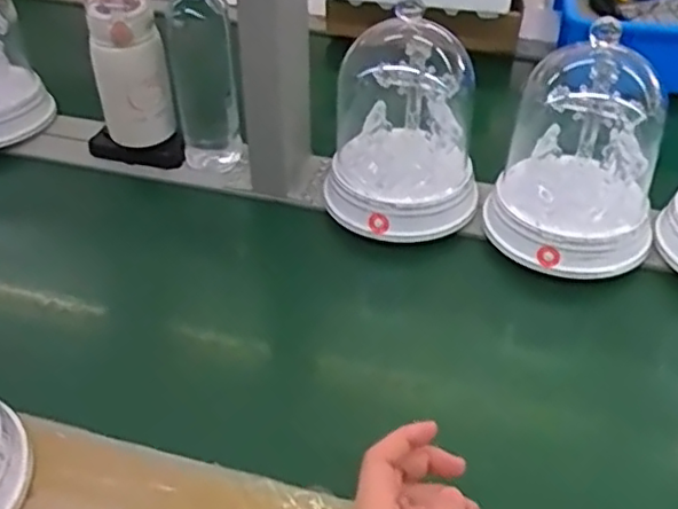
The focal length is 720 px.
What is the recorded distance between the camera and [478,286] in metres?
0.742

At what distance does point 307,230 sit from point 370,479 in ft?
1.312

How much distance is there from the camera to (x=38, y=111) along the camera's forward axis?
0.809m

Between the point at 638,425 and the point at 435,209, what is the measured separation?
13.57 inches

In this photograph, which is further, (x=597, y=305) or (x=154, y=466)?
(x=597, y=305)

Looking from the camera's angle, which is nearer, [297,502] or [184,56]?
[297,502]

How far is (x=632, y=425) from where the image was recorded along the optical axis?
0.801 m

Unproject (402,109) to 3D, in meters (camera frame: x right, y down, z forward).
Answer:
(0.064, -0.147, 0.720)

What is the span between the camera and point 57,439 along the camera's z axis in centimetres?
52.6

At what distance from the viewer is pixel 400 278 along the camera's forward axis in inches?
31.30

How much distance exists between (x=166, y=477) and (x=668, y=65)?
709mm

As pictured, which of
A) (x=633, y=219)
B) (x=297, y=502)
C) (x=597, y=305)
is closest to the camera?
(x=297, y=502)

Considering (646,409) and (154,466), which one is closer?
(154,466)

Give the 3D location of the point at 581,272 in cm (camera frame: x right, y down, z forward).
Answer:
(21.7, 1.6, 65.0)

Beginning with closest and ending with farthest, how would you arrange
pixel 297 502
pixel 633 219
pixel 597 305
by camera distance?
1. pixel 297 502
2. pixel 633 219
3. pixel 597 305

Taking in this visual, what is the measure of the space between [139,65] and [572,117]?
1.379 ft

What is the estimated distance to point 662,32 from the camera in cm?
82.1

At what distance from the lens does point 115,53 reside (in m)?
0.672

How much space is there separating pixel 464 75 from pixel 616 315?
0.280 metres

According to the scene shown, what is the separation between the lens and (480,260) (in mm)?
709

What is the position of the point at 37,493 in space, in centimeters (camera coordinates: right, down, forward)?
(-20.6, 16.2, 49.2)

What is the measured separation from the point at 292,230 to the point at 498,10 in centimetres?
38.7

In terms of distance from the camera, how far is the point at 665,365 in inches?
28.78
